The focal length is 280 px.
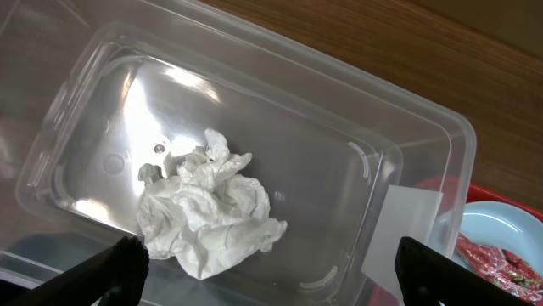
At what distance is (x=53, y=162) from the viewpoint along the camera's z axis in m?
0.24

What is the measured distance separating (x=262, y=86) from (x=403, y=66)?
0.16m

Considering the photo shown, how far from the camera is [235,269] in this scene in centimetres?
25.3

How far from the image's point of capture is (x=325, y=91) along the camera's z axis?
20.8cm

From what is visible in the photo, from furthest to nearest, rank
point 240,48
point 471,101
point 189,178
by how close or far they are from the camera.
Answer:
point 471,101
point 189,178
point 240,48

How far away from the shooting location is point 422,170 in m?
0.21

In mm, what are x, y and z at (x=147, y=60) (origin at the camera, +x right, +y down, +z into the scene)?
(-118, -88, 259)

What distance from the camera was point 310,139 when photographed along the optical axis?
0.27 meters

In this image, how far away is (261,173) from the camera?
0.26 metres

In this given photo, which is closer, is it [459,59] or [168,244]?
[168,244]

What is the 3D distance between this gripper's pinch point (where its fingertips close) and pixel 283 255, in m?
0.18

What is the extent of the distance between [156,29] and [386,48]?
0.746ft

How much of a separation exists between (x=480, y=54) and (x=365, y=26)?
0.448ft

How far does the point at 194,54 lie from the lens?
24.8cm

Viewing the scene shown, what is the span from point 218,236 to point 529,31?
40.4 centimetres

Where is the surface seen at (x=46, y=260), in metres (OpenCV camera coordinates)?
(-0.196, 0.092, 0.236)

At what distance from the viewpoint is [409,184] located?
0.731 feet

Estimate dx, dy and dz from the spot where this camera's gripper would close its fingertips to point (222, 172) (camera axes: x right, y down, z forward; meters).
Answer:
(-0.038, -0.019, 0.124)

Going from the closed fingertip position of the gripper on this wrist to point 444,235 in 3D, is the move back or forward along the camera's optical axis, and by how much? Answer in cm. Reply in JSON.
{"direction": "forward", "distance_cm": 7.9}

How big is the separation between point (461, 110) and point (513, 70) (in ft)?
0.27

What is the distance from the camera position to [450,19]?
303 mm

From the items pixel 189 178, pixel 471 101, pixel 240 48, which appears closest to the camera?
pixel 240 48

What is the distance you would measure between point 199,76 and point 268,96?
0.07m

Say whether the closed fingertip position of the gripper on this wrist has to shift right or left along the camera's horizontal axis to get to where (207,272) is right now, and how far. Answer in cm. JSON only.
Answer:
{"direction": "left", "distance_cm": 5.0}

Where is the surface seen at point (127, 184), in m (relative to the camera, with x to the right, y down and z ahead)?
(-0.132, 0.028, 0.250)

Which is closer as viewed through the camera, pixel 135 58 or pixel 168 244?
pixel 168 244

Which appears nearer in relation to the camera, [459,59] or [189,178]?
[189,178]
